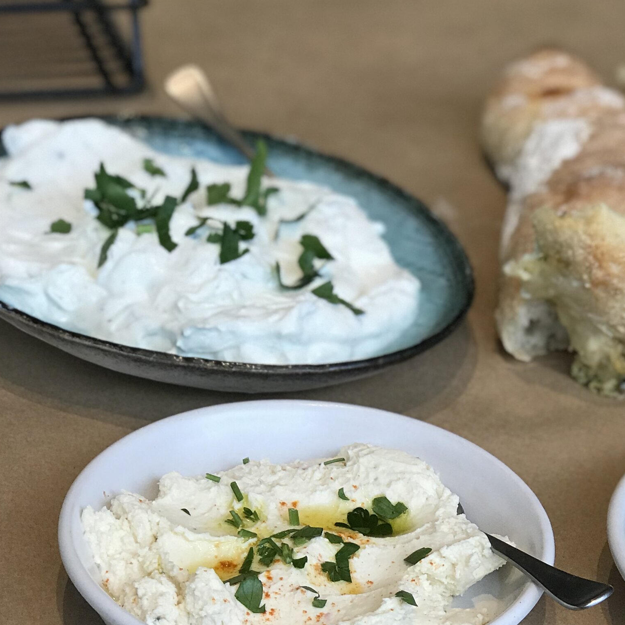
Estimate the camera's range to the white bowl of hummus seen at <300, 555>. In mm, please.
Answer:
609
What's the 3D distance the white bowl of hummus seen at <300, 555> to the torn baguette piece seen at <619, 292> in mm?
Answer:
199
